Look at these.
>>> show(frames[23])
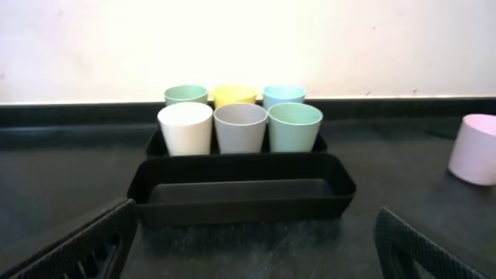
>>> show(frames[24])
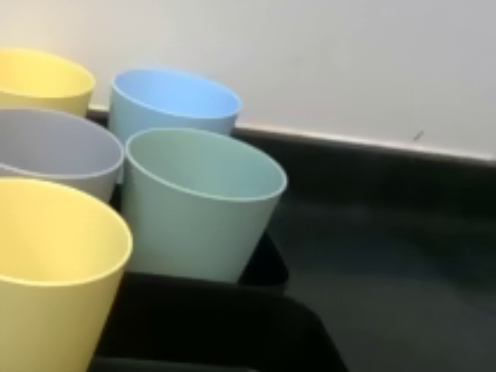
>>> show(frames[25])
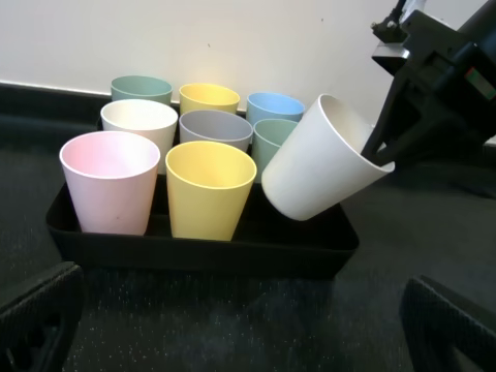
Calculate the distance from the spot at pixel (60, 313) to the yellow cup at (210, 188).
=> 156mm
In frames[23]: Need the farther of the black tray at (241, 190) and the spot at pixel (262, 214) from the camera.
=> The black tray at (241, 190)
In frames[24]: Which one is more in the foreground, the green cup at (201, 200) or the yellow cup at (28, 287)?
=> The yellow cup
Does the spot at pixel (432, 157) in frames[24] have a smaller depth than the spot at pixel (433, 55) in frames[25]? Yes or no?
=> No
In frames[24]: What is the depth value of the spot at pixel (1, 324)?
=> 238mm
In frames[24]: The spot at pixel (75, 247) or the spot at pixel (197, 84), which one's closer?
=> The spot at pixel (75, 247)
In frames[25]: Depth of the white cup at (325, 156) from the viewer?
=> 226mm
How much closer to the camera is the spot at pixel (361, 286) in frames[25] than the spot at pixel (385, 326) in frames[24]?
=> 135mm
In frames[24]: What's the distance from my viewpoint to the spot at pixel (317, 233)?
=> 531mm
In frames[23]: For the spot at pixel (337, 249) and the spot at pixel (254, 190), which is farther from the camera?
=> The spot at pixel (254, 190)
